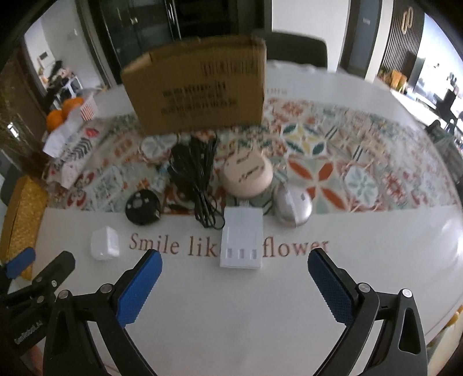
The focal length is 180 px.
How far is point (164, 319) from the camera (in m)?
0.17
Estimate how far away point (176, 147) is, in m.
0.27
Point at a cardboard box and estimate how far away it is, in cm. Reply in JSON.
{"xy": [208, 82], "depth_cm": 22.6}
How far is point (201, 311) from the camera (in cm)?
18.0
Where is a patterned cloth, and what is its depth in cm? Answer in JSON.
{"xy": [356, 161], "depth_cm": 26.7}
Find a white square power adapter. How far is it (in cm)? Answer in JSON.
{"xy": [243, 229], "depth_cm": 20.8}
